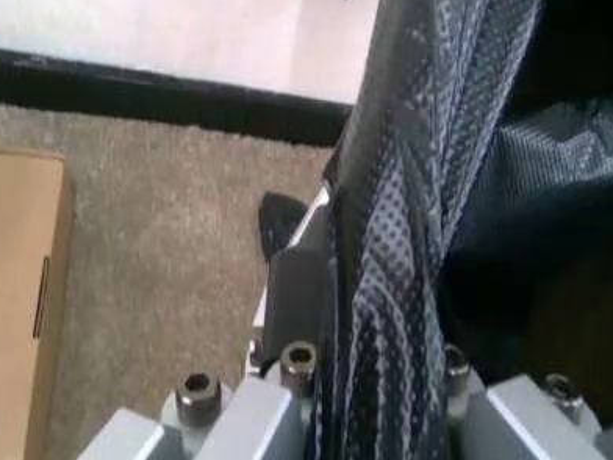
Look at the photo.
Query: Looking at this photo, is point (272, 451) or point (102, 279) farther from where the picture was taken?
a) point (272, 451)
b) point (102, 279)
Result: b) point (102, 279)
Query: Relative to the camera, is point (186, 437) nearer than point (202, 343)?
a) No
b) Yes
Result: b) Yes
Query: From this vantage point, how far off is point (99, 212)?
a) 24 centimetres
b) 13 centimetres
c) 88 centimetres
d) 46 centimetres
Result: d) 46 centimetres
Query: Depth to point (141, 324), please.
a) 208 centimetres
b) 96 centimetres
c) 44 centimetres
d) 20 centimetres
Result: c) 44 centimetres
Query: Calculate the distance from point (86, 247) to point (186, 437).
a) 86 centimetres
b) 40 centimetres
Result: b) 40 centimetres
Query: For this image, determine the depth of point (86, 247).
a) 27 centimetres
b) 45 centimetres
Result: b) 45 centimetres
Query: How far do you reckon point (99, 212) is from point (102, 279)?
a) 17 centimetres
b) 5 centimetres
c) 3 centimetres
d) 9 centimetres
Result: b) 5 centimetres
Query: Point (141, 324) to point (272, 451), how far?
a) 39 centimetres
b) 21 centimetres
c) 12 centimetres
Result: a) 39 centimetres
